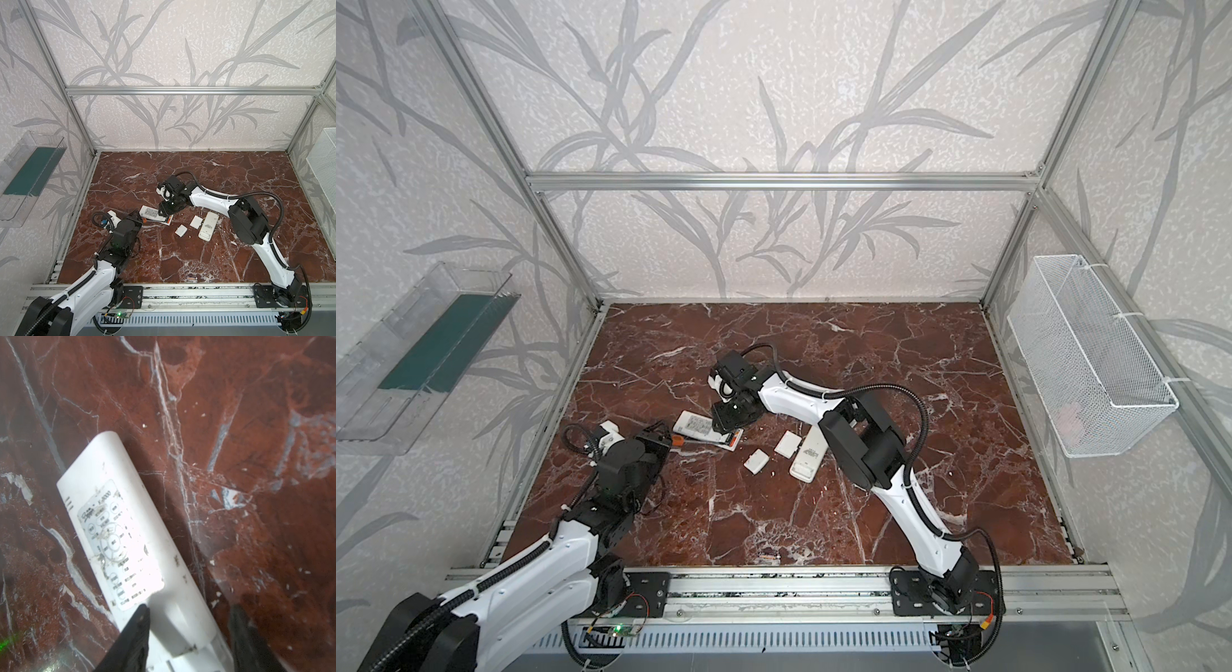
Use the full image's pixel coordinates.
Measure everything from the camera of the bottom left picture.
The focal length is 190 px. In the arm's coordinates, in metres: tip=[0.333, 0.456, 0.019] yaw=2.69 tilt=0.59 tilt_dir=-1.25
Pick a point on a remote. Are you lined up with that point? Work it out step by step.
Remote: at (117, 524)
Spot straight below the gripper: (185, 613)
Error right in the picture ≈ -0.034 m
Error up in the picture ≈ 0.040 m
Picture right, in the arm's axes = (cos(yaw), sin(yaw)) = (cos(2.69), sin(2.69)) = (-0.900, 0.436)
Picture up, in the arm's axes = (-sin(yaw), cos(yaw)) = (-0.436, -0.900)
Move = error right * picture right + error up * picture up = -0.034 * (-0.900, 0.436) + 0.040 * (-0.436, -0.900) = (0.013, -0.051) m
Goal = tip + move = (0.333, 0.456) + (0.013, -0.051) = (0.346, 0.405) m
Length of the move = sqrt(0.013^2 + (-0.051)^2) = 0.053 m
Lined up (within 0.02 m)? 0.053 >= 0.02, so no
